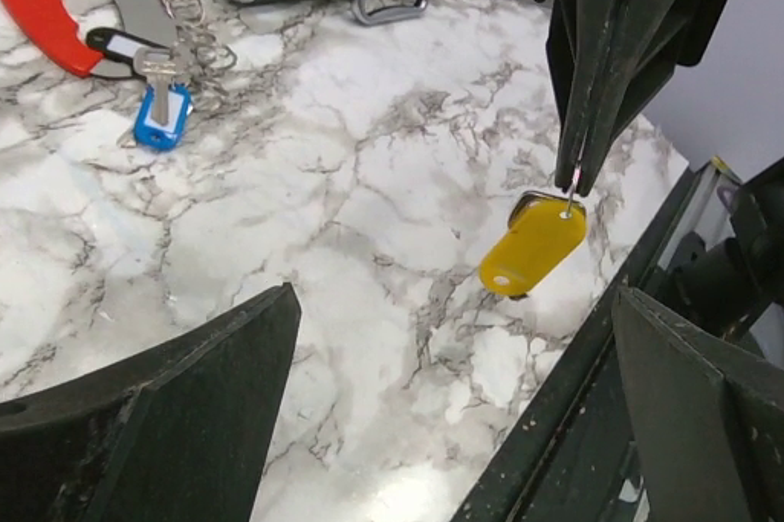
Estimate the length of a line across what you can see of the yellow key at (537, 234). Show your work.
Real span ≈ 2.4 cm
Opposite edges: (513, 210), (563, 260)
Apparent span = sqrt((563 - 513)^2 + (260 - 210)^2) = 71 px
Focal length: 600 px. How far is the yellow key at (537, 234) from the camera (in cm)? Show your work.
Depth = focal length * real span / apparent span = 600 * 2.4 / 71 = 20.3 cm
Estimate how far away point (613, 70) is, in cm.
18.4
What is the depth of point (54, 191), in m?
0.270
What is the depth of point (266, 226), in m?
0.326
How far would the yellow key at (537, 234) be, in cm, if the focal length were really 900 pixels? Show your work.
Depth = focal length * real span / apparent span = 900 * 2.4 / 71 = 30.4 cm
